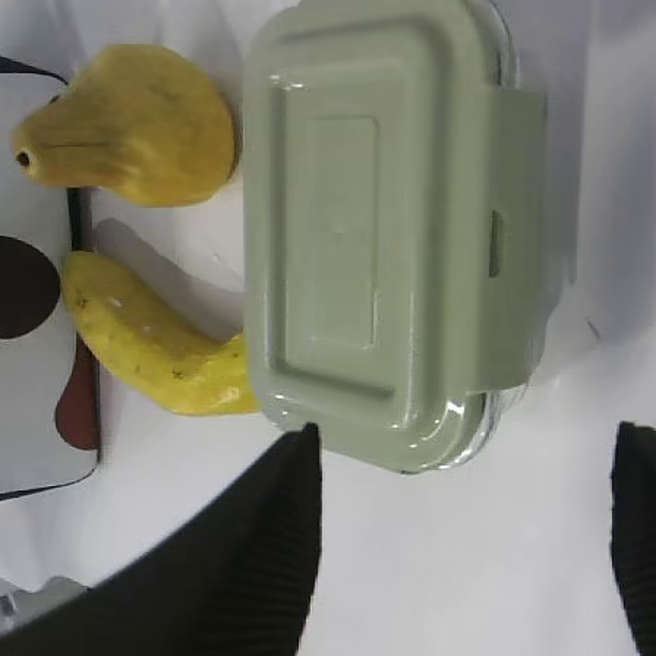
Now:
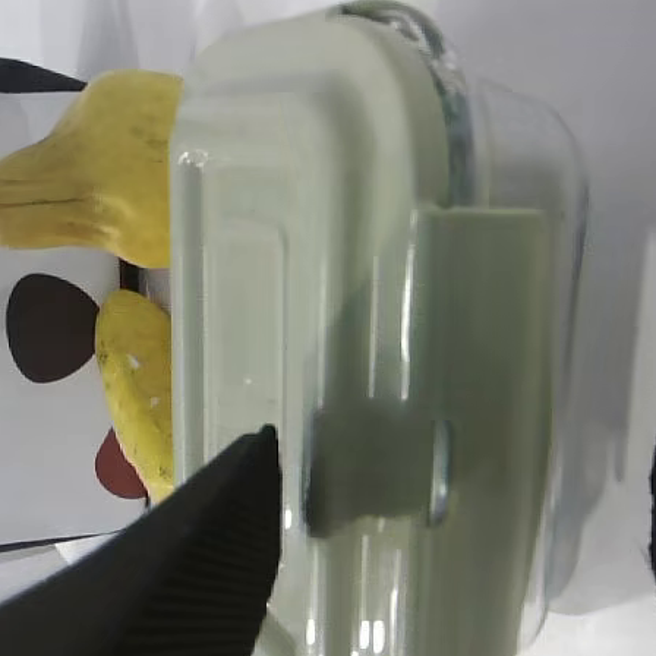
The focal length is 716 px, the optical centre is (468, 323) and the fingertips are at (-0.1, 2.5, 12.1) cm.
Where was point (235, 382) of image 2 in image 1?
[324, 235]
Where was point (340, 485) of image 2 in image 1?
[432, 264]
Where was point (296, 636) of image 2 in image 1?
[394, 384]
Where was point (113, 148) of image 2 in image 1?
[134, 101]
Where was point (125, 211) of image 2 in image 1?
[146, 153]
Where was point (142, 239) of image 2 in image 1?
[158, 177]
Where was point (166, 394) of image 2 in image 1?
[155, 322]
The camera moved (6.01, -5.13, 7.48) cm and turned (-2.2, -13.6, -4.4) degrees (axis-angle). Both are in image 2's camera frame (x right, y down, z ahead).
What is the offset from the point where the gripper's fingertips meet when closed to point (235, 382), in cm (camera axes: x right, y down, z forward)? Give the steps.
Match in image 1: (324, 235)
Lens distortion: small
Without the rotation = (324, 235) rotated by (2.2, 13.6, 4.4) degrees = (504, 204)
Disparity in x = 504 − 235 = 269 px
Pixels from centre = 504 − 468 = 36 px
Depth = (focal length × move right − pixels from centre × move ahead) / disparity = (716 × 6.01 − 36 × 7.48) / 269 = (4303.16 − 269.28) / 269 = 4033.88 / 269 = 15.0 cm
Right of the camera = (x − centre x) × depth / focal length = (235 − 468) × 15.0 / 716 = -4.9 cm
Down from the camera = (y − centre y) × depth / focal length = (382 − 323) × 15.0 / 716 = 1.2 cm
Offset = (right, down, depth) − fingertips = (-4.9, 1.2, 15.0) − (-0.1, 2.5, 12.1) = (-4.8, -1.3, 2.9) cm
If I closed now, would that point be between the fingertips? no
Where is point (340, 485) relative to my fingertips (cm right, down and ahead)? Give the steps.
Match in image 1: (432, 264)
Lens distortion: small
Without the rotation = (432, 264) rotated by (2.2, 13.6, 4.4) degrees = (609, 239)
Disparity in x = 609 − 340 = 269 px
Pixels from centre = 609 − 468 = 141 px
Depth = (focal length × move right − pixels from centre × move ahead) / disparity = (716 × 6.01 − 141 × 7.48) / 269 = (4303.16 − 1054.68) / 269 = 3248.48 / 269 = 12.1 cm
Right of the camera = (x − centre x) × depth / focal length = (340 − 468) × 12.1 / 716 = -2.2 cm
Down from the camera = (y − centre y) × depth / focal length = (485 − 323) × 12.1 / 716 = 2.7 cm
Offset = (right, down, depth) − fingertips = (-2.2, 2.7, 12.1) − (-0.1, 2.5, 12.1) = (-2.1, 0.2, 0.0) cm
If I closed now, would that point be between the fingertips? maybe
